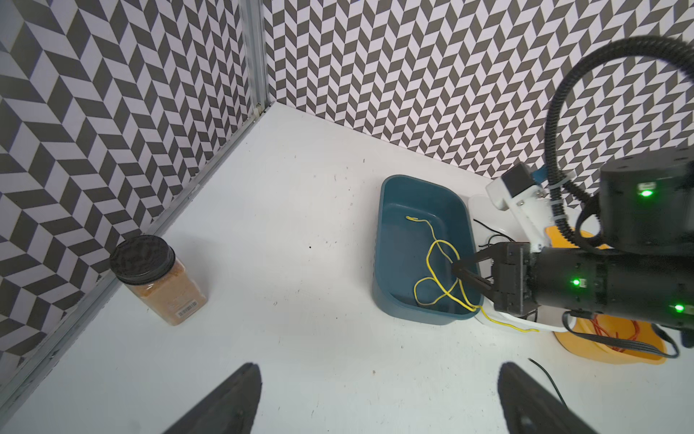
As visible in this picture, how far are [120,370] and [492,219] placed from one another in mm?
636

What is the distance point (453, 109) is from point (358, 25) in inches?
10.38

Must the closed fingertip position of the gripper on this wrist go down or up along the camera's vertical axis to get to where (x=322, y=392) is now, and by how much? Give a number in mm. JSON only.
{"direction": "down", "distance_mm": 126}

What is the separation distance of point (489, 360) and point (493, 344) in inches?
1.04

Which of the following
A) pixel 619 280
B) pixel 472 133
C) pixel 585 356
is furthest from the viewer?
pixel 472 133

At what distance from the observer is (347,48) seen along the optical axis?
0.516 metres

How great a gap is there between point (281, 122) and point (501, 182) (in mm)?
514

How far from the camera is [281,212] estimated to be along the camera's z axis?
1.418ft

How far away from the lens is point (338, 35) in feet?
1.660

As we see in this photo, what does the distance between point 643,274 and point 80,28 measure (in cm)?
56.3

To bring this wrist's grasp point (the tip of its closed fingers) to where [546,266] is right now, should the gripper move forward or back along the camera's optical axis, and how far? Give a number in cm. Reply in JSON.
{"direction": "forward", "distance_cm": 15.4}

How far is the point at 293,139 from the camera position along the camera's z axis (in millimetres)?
557

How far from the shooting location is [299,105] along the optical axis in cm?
62.2

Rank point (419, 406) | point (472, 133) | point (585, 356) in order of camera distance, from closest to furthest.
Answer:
point (419, 406) → point (585, 356) → point (472, 133)

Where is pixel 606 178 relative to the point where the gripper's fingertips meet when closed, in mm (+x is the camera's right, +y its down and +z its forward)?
(183, -94, 94)

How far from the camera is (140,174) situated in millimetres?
354

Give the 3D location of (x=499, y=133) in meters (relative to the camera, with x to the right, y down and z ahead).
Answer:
(0.313, -0.236, 0.595)

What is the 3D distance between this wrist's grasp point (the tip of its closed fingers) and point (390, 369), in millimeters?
263

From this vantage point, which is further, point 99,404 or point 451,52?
point 451,52

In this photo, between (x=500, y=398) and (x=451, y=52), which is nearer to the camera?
(x=500, y=398)

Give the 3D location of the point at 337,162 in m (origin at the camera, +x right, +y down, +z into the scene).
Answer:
(-0.077, -0.156, 0.557)

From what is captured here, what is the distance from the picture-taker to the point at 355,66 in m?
0.537

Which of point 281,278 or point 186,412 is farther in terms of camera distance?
point 281,278

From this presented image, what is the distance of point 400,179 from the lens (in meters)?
0.466

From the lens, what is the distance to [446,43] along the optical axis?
1.587ft

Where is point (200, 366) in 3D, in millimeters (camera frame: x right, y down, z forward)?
(-196, 139, 275)

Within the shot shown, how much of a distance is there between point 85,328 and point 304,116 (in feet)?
1.778
